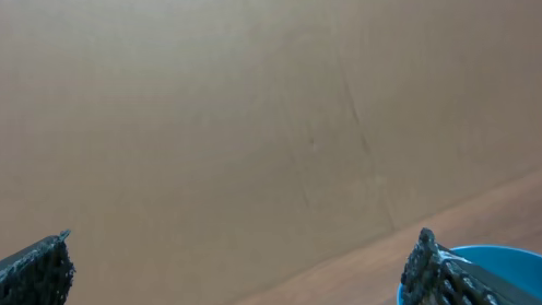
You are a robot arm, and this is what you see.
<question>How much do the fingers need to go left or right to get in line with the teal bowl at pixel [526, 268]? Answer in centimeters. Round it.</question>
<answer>Right 31 centimeters</answer>
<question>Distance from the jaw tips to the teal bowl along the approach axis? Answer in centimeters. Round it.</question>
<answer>21 centimeters</answer>
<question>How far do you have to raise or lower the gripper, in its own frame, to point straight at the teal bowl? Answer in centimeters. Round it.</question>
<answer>Down 23 centimeters</answer>
